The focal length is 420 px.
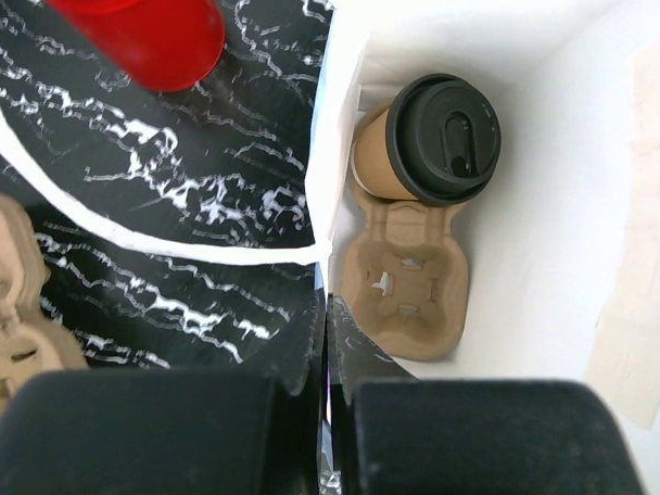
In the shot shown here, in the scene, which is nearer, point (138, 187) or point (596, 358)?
point (596, 358)

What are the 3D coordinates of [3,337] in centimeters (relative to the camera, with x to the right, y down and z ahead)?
(-24.8, 6.8, 32.1)

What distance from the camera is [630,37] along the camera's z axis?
17.9 cm

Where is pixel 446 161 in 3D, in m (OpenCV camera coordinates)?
(0.068, -0.051, 0.247)

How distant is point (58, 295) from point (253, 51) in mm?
289

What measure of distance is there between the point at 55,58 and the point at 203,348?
0.983 feet

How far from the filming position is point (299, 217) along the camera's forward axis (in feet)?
1.300

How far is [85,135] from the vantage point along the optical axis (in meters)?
0.389

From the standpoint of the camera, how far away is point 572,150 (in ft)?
0.712

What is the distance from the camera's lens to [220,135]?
39.3cm

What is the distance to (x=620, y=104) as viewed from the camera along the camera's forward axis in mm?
186

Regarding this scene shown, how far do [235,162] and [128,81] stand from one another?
122mm

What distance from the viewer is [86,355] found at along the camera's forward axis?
1.282 ft

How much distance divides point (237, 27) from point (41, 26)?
0.177m

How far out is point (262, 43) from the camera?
39.3 cm

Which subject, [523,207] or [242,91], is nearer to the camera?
[523,207]

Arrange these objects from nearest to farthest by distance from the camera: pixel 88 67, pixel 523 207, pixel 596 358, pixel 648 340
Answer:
pixel 648 340 < pixel 596 358 < pixel 523 207 < pixel 88 67

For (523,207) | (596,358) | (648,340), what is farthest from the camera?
(523,207)

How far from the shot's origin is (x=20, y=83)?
1.266 feet

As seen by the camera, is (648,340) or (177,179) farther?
(177,179)

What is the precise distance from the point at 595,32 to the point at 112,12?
10.78 inches

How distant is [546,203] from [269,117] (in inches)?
10.13

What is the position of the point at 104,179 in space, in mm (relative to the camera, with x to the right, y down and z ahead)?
(-207, -63, 390)
